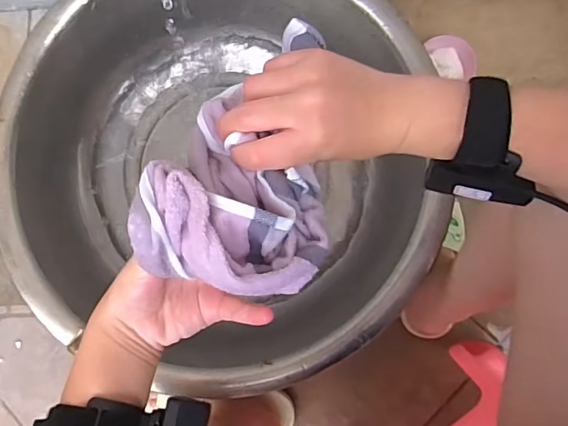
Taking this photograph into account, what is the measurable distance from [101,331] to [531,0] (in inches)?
32.53

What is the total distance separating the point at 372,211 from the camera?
725 millimetres

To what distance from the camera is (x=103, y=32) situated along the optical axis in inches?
25.76

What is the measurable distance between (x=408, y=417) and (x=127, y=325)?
0.559 metres

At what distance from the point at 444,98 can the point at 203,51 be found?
0.548m

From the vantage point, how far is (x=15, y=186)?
2.034ft

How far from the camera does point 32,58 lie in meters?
0.619

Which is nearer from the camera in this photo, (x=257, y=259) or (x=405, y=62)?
(x=257, y=259)

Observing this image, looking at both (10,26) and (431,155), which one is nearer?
(431,155)

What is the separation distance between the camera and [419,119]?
1.038 feet

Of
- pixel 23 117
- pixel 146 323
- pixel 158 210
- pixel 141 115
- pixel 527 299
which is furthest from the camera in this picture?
pixel 141 115

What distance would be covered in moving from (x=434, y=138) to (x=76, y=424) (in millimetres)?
287

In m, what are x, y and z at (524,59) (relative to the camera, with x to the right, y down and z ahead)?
(0.379, -0.247, 0.803)

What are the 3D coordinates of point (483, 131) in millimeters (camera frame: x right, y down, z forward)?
(117, -50, 300)

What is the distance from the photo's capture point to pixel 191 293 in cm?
34.9

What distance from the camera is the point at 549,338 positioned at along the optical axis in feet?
1.365

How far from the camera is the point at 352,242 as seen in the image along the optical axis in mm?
730

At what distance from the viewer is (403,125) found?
32.0 centimetres

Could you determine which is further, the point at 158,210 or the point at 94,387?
the point at 94,387

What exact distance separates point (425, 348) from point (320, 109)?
0.586 m

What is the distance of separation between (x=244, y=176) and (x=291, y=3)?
46.4cm

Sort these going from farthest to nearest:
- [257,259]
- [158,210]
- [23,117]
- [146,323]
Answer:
1. [23,117]
2. [146,323]
3. [257,259]
4. [158,210]

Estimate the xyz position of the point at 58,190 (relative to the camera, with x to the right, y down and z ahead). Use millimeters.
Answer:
(-321, -32, 663)
